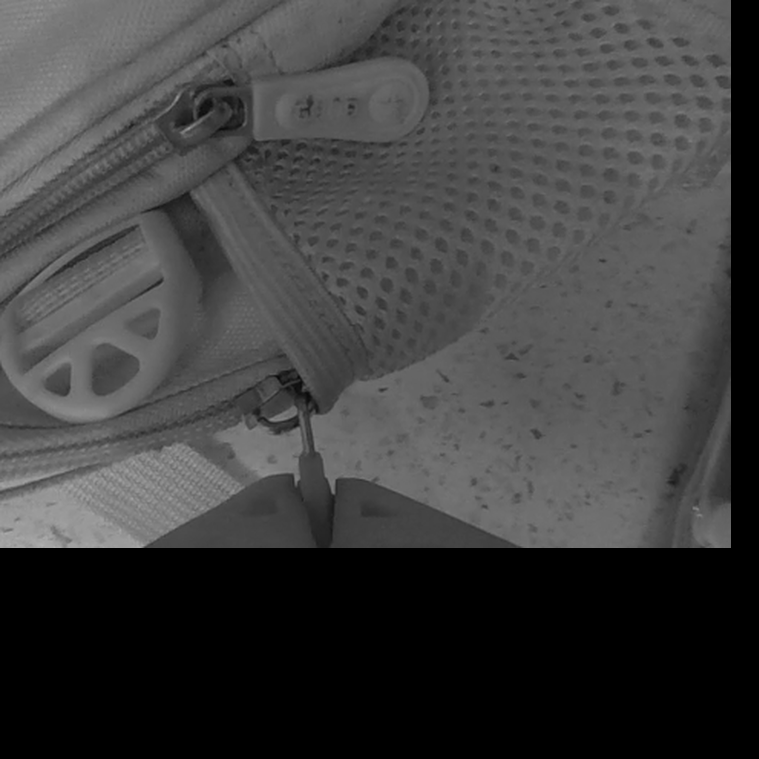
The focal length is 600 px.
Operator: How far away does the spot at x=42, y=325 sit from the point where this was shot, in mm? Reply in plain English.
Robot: The spot at x=42, y=325 sits about 93 millimetres away.
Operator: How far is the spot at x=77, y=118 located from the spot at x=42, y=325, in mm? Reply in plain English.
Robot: approx 33 millimetres
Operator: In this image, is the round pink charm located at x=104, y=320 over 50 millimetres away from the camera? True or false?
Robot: True.
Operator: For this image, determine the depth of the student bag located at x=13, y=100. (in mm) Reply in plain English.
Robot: Close to 89 millimetres.
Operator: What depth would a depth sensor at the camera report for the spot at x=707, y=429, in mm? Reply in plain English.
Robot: It's about 152 millimetres away.
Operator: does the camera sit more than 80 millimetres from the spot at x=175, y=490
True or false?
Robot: True.
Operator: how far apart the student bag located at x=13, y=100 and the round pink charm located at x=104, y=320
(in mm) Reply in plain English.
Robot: Somewhere around 37 millimetres.
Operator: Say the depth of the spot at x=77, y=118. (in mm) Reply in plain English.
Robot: I'd estimate 89 millimetres.
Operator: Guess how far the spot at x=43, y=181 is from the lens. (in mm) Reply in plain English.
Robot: I'd say 89 millimetres.
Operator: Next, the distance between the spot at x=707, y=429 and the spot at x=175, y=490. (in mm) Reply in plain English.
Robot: Approximately 132 millimetres.
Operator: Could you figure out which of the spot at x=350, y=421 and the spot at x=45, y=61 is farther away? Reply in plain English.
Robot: The spot at x=350, y=421 is the more distant one.
